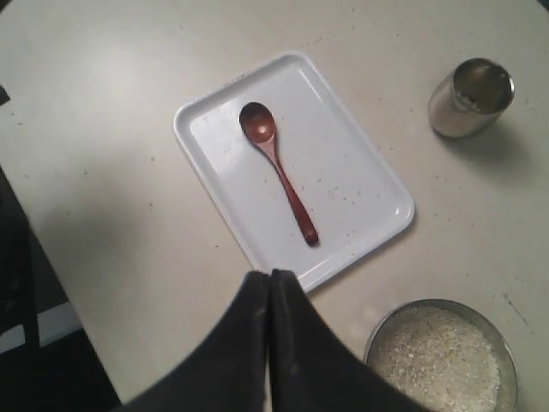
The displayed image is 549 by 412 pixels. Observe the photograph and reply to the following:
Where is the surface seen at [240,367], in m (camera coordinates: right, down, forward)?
(-0.006, 0.030, 0.071)

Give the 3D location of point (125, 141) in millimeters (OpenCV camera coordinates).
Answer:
(-177, -56, 509)

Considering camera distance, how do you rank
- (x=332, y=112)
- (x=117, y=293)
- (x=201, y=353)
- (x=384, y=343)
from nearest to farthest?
(x=201, y=353), (x=384, y=343), (x=117, y=293), (x=332, y=112)

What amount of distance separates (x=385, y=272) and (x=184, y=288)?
0.220m

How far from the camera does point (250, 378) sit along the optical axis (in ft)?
0.223

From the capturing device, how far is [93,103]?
1.714ft

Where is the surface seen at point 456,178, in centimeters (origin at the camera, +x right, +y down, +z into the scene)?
(21.5, -1.2, 50.0)

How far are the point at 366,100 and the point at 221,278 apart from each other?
0.277m

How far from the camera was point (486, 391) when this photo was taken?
1.297 feet

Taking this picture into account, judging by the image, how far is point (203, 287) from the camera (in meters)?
0.460

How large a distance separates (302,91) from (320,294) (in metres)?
0.246

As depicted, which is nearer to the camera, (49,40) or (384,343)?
(384,343)

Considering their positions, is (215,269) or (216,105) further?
(216,105)

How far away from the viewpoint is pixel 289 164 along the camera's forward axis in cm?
49.8

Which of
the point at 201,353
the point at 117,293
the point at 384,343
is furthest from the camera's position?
the point at 117,293

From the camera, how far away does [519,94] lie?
531 millimetres

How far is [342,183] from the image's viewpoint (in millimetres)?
492

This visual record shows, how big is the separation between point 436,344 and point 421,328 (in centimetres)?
2.1

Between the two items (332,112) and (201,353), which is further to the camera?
(332,112)

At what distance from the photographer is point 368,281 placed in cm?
46.4

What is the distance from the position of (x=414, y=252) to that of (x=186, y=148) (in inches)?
11.25

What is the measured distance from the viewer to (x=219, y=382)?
66 mm

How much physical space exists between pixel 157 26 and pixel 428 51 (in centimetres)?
35.2
